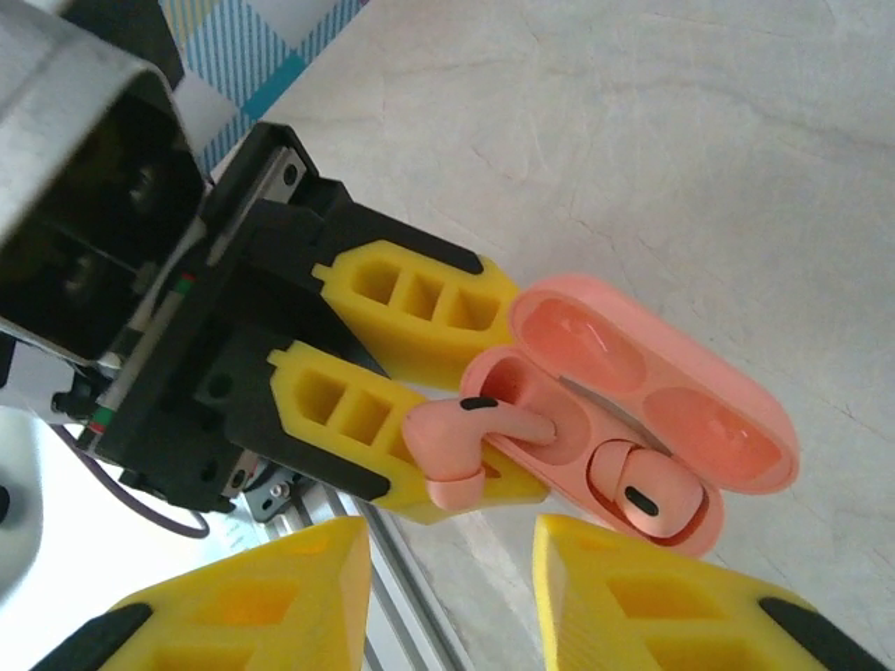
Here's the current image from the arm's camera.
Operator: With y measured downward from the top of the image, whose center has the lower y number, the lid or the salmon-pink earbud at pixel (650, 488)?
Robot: The lid
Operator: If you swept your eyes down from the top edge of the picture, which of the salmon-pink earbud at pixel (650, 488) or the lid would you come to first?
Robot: The lid
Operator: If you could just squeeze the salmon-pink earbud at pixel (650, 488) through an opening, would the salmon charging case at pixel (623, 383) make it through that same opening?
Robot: No
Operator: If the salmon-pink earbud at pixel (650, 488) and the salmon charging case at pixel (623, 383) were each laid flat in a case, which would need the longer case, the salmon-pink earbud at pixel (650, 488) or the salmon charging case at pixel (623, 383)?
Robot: The salmon charging case
